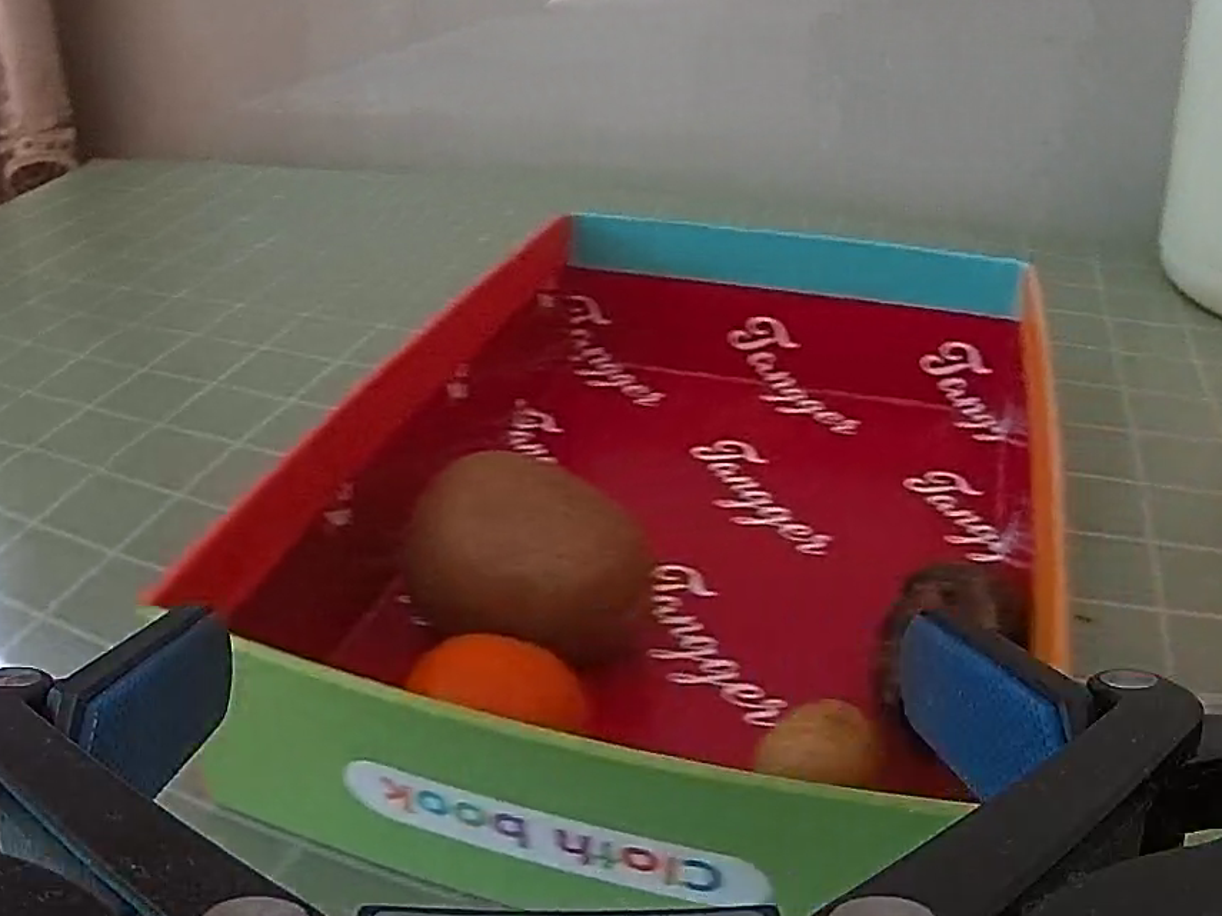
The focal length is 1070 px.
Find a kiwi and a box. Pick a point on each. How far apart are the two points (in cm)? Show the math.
Kiwi: at (510, 548), depth: about 23.7 cm
Box: at (812, 419), depth: about 35.9 cm
Offset in the image plane: about 9.8 cm
Depth offset = 35.9 - 23.7 = 12.2 cm
Straight-line distance = sqrt(offset in the image plane^2 + depth offset^2) = sqrt(9.8^2 + 12.2^2) = 15.6 cm
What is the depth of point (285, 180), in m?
0.64
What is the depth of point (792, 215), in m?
0.55
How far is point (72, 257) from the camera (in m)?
0.53
